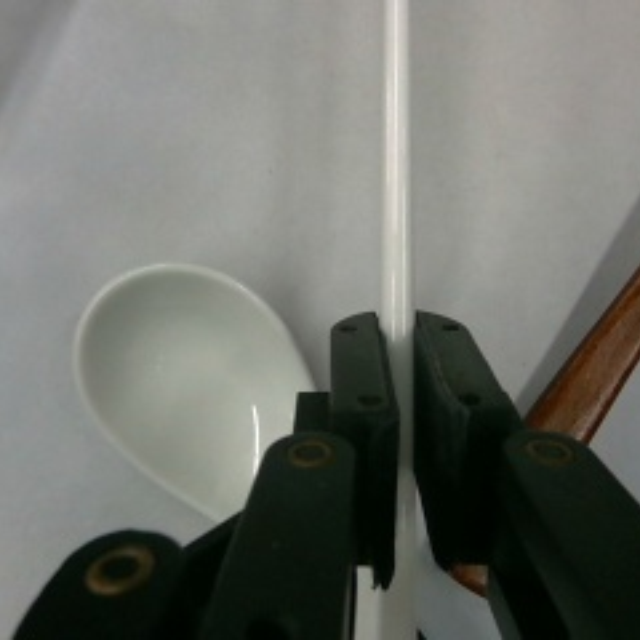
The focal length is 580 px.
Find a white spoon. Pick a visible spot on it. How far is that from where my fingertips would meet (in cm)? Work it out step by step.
Where the fingertips would meet: at (395, 358), depth ≈ 11.4 cm
White spoon: at (190, 369), depth ≈ 11.9 cm
Ahead = object depth − fingertip depth = 11.9 − 11.4 = 0.5 cm
Right of the fingertips ≈ -4.2 cm
Down from the fingertips ≈ 0.3 cm
Straight-line distance = √(ahead² + right² + down²) = √(0.5² + (-4.2)² + 0.3²) = 4.2 cm
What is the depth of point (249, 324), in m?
0.118
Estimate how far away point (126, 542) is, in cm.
5.9
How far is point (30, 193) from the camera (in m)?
0.134
